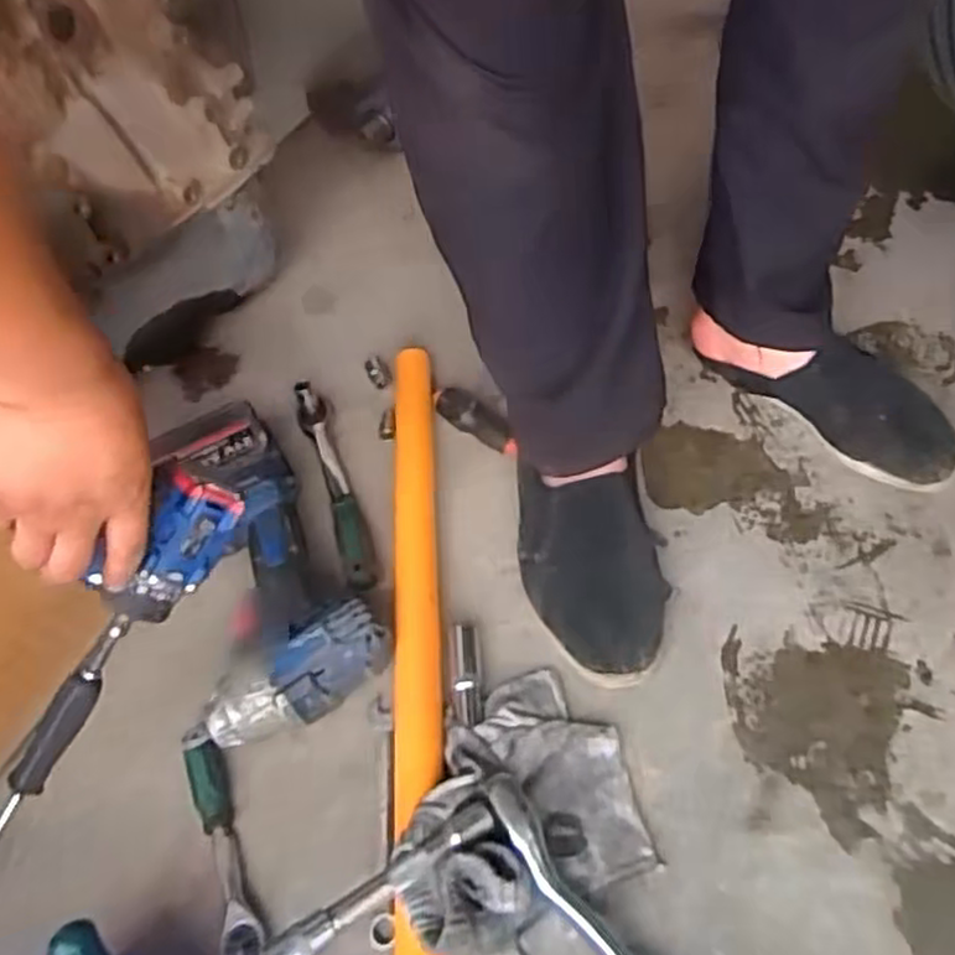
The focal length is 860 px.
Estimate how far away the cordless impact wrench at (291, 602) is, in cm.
67.0
